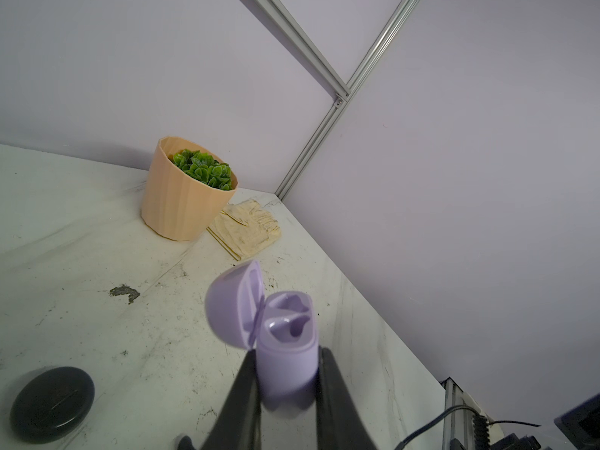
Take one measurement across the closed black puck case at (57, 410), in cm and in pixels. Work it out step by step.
Physical size ≈ 4.9 cm
Edge pixels: (30, 381), (74, 428)
Size in the image = √((74 − 30)² + (428 − 381)²) = 64 px
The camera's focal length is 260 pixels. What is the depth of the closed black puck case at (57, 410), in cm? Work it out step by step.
Depth = focal length × physical size ÷ size in the image = 260 × 4.9 ÷ 64 = 19.9 cm
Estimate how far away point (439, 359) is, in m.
0.694
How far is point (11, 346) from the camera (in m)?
0.220
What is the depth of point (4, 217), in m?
0.295
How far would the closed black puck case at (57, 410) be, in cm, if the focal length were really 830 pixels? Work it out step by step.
Depth = focal length × physical size ÷ size in the image = 830 × 4.9 ÷ 64 = 63.5 cm
